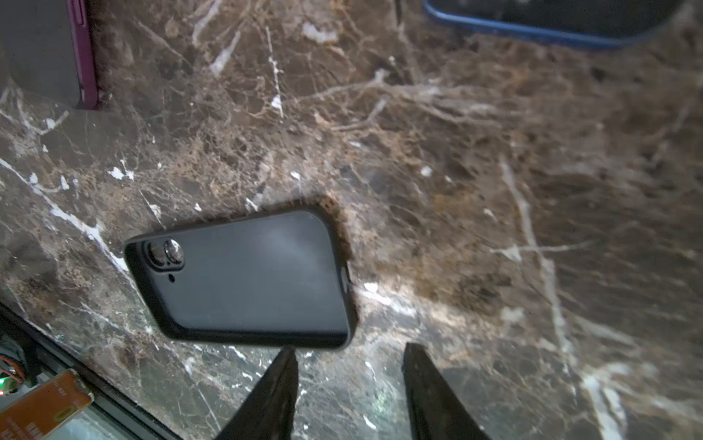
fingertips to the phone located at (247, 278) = 3 in
